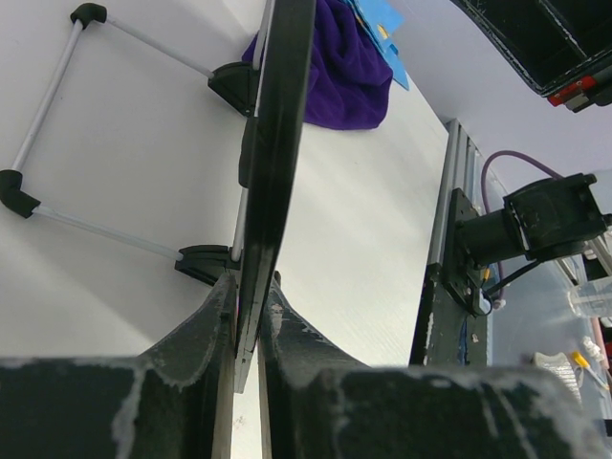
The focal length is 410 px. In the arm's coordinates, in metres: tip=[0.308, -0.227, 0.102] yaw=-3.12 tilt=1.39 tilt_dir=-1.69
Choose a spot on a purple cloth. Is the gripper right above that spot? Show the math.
Purple cloth: pixel (350, 71)
Where the gripper would land: (134, 333)
Gap right in the image ≈ 0.193 m
Gap up in the image ≈ 0.299 m
Image right, in the arm's axes = (cos(yaw), sin(yaw)) = (cos(-3.12), sin(-3.12)) = (-1.000, -0.022)
Image up, in the arm's axes = (-sin(yaw), cos(yaw)) = (0.022, -1.000)
Move = gap right × image right + gap up × image up = 0.193 × (-1.000, -0.022) + 0.299 × (0.022, -1.000) = (-0.186, -0.303) m
New position = tip + move = (0.308, -0.227) + (-0.186, -0.303) = (0.122, -0.530) m
Distance to move = √((-0.186)² + (-0.303)²) = 0.356 m
Lined up (within 0.02 m)? 0.356 ≥ 0.02, so no
